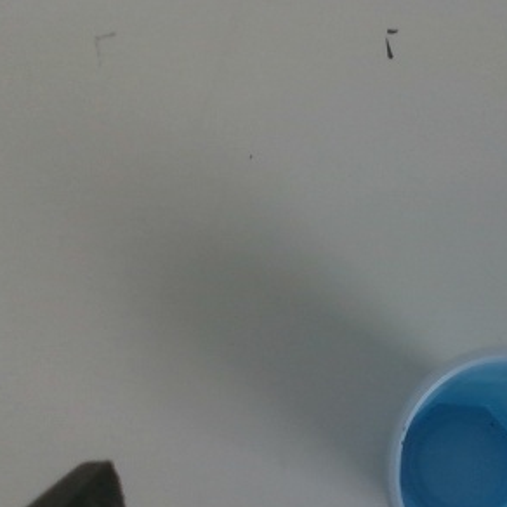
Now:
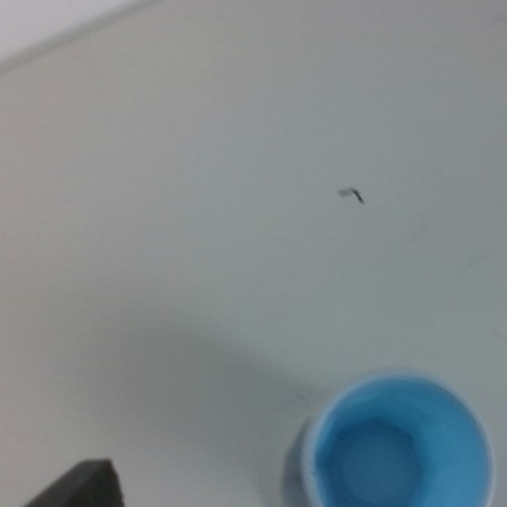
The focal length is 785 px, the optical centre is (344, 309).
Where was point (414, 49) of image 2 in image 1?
out of view
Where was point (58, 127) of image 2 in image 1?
out of view
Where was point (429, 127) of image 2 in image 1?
out of view
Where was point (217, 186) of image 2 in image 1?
out of view
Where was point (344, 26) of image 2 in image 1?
out of view
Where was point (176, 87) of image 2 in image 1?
out of view
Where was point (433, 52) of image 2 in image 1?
out of view
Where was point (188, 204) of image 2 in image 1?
out of view
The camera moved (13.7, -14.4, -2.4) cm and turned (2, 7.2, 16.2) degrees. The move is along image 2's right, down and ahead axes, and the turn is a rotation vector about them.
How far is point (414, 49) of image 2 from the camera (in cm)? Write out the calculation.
In image 1: out of view, so can't triangulate
Depth ≈ 45.1 cm
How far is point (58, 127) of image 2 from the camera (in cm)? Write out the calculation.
In image 1: out of view, so can't triangulate
Depth ≈ 40.3 cm
